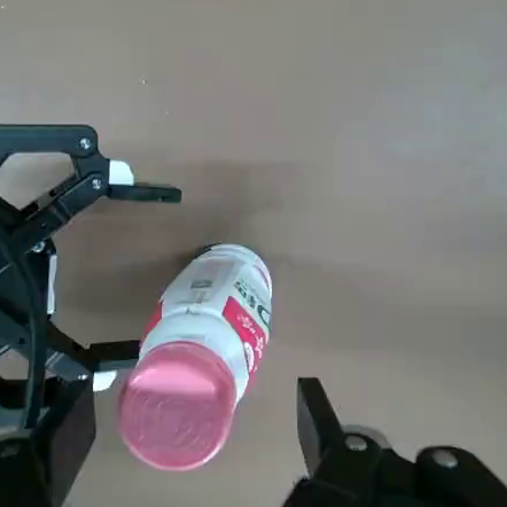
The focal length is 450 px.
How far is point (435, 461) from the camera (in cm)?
9.4
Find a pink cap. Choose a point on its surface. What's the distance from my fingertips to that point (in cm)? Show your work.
Where the fingertips would meet: pixel (198, 389), depth ≈ 15.6 cm
Pink cap: pixel (174, 406), depth ≈ 14.6 cm
Ahead = object depth − fingertip depth = 14.6 − 15.6 = -1.0 cm
Right of the fingertips ≈ -0.7 cm
Down from the fingertips ≈ 0.2 cm
Distance = √(ahead² + right² + down²) = √((-1.0)² + (-0.7)² + 0.2²) = 1.2 cm
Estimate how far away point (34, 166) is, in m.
0.351
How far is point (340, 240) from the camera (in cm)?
33.2
